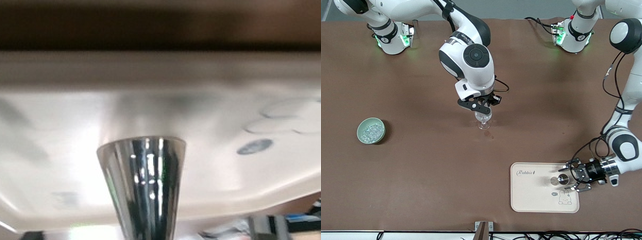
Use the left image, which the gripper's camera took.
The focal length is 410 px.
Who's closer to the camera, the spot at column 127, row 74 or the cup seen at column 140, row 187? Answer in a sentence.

The nearer to the camera, of the spot at column 127, row 74 and the cup seen at column 140, row 187, is the spot at column 127, row 74.

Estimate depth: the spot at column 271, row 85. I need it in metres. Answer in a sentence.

The range from the camera to the spot at column 271, row 85 is 0.116 m.

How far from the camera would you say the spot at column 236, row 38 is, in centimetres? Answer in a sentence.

Measured from the camera, the spot at column 236, row 38 is 11.1 cm away.

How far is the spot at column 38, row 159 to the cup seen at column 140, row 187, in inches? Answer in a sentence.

The direct distance between the spot at column 38, row 159 and the cup seen at column 140, row 187 works out to 1.9 in.

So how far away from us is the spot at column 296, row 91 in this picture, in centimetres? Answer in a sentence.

Along the camera's viewing axis, the spot at column 296, row 91 is 12.5 cm out.

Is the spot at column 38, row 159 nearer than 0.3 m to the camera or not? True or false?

True

